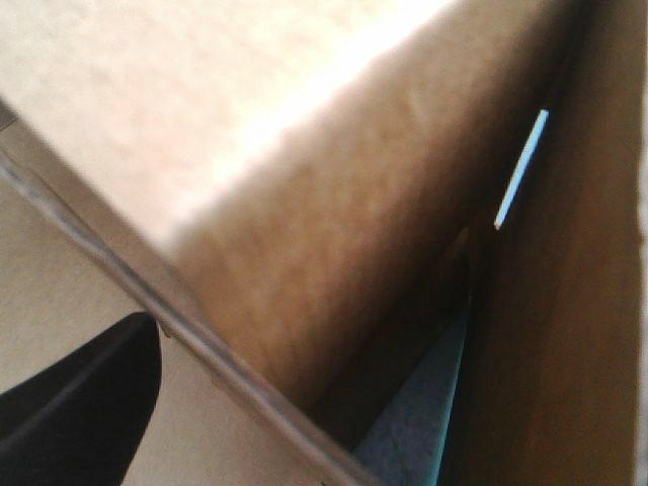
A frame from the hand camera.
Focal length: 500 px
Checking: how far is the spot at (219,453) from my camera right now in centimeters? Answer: Approximately 20.8 centimetres.
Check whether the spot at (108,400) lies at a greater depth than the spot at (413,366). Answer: No.
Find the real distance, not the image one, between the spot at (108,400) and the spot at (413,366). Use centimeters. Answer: Roughly 15.0 centimetres in a straight line.
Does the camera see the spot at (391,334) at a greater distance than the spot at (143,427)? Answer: Yes.
